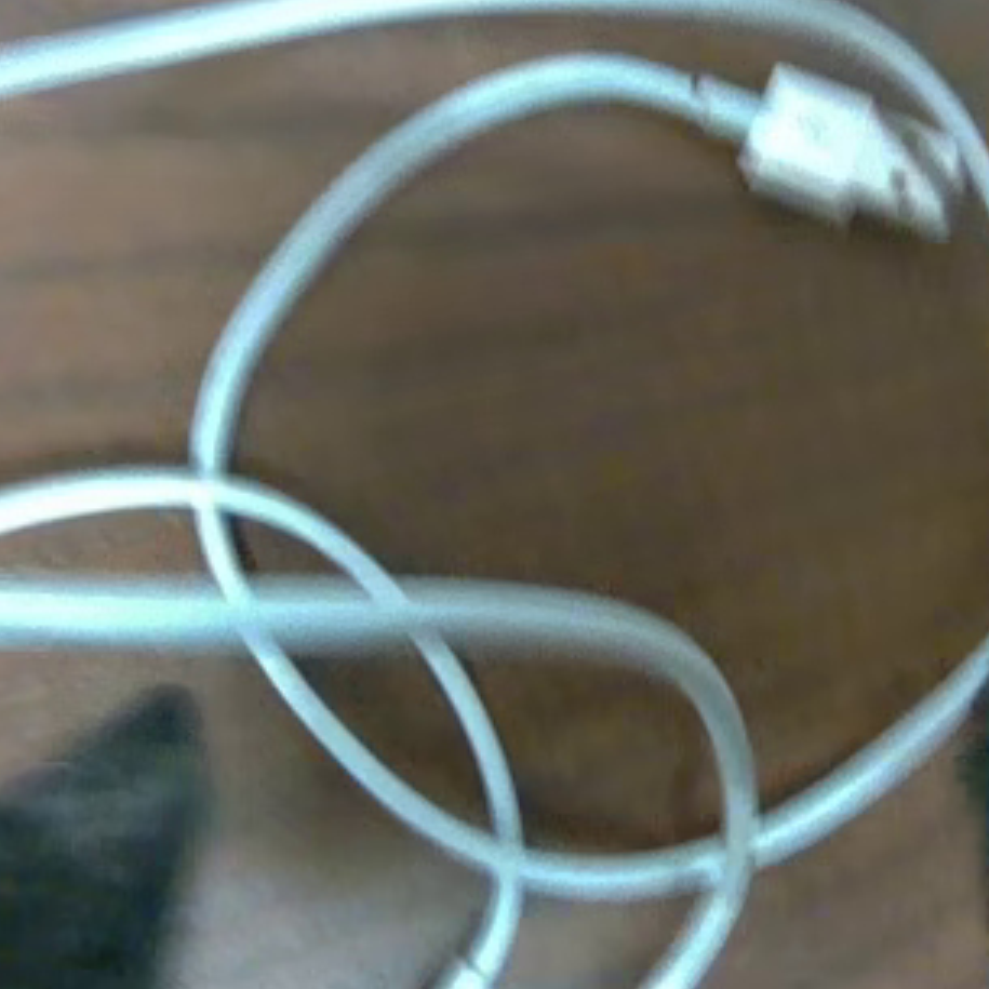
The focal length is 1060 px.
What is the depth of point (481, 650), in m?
0.128
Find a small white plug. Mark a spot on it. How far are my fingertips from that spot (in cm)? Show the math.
Where the fingertips would meet: at (558, 793), depth ≈ 9.5 cm
Small white plug: at (841, 157), depth ≈ 13.7 cm
Forward = object depth - fingertip depth = 13.7 - 9.5 = 4.2 cm
Right of the fingertips ≈ 3.7 cm
Down from the fingertips ≈ -6.7 cm
Straight-line distance = √(forward² + right² + down²) = √(4.2² + 3.7² + (-6.7)²) = 8.7 cm
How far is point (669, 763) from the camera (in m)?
0.126
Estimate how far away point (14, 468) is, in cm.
13.2
